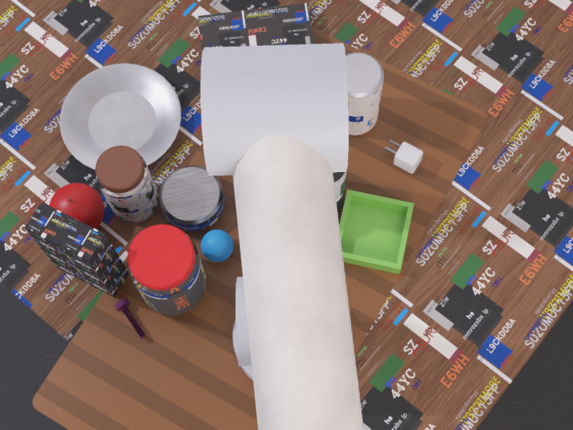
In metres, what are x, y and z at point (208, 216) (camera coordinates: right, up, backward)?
(-0.104, -0.002, -1.269)

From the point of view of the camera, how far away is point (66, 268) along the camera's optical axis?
1244 millimetres

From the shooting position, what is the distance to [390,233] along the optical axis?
1.288 meters

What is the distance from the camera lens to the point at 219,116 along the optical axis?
29.83 inches

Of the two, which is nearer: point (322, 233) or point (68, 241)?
point (322, 233)

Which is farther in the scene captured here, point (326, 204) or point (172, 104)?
point (172, 104)

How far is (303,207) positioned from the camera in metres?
0.753

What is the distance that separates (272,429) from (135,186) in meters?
0.545

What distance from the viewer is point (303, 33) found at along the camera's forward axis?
137.0 cm

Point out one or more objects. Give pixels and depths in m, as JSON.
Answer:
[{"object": "plate", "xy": [120, 113], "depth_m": 1.358}, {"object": "charger", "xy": [406, 156], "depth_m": 1.296}]

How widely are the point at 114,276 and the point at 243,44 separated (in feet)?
1.257

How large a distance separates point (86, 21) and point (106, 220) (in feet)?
1.035

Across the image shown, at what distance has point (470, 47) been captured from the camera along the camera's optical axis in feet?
4.555

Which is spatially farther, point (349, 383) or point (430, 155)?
point (430, 155)

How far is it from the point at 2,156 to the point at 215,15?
1.187ft

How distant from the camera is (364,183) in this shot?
131.7 centimetres

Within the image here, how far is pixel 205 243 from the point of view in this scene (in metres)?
1.252

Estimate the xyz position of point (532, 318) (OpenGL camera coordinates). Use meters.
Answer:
(0.319, -0.134, -1.248)
